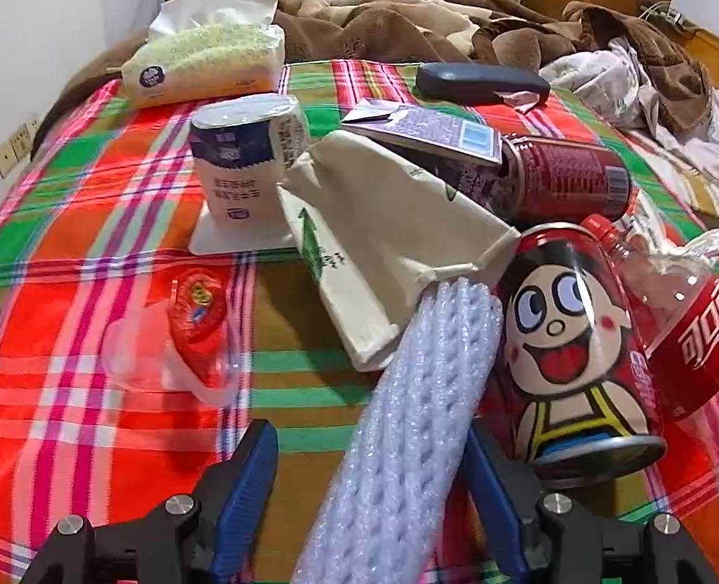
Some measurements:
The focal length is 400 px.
### Along the viewing direction, how far away is the rumpled brown blanket at 409,23? No need to be exact.
About 19 in

### I'm wondering how far the tissue pack at 209,54 is from the red can at 561,183. No need to be exact.
About 11 in

### Depth to the tissue pack at 209,54, please. No need to be exact.
About 11 in

### Pick the farther one: the red can at 561,183 or the cartoon-face can at 561,349.
The red can

### From the viewpoint of this shot, is the plaid cloth at 55,324 under 10 in away? Answer yes or no.
Yes

